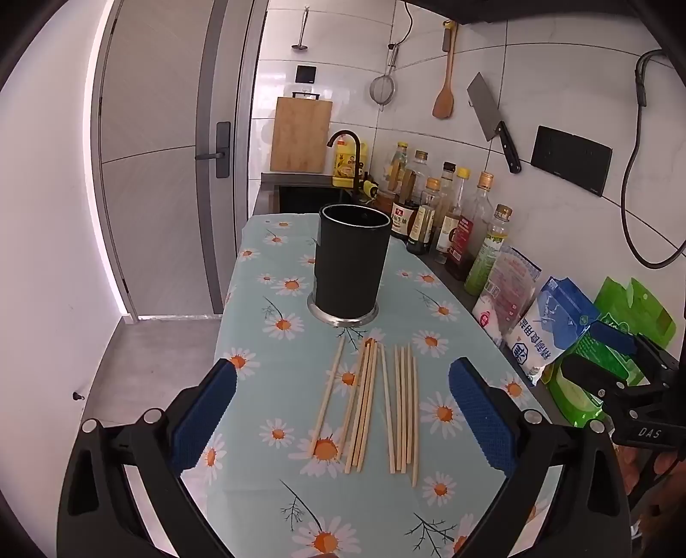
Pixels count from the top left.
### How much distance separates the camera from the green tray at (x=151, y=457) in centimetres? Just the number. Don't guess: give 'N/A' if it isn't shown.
N/A

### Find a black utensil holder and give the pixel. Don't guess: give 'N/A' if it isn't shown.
(x=350, y=266)

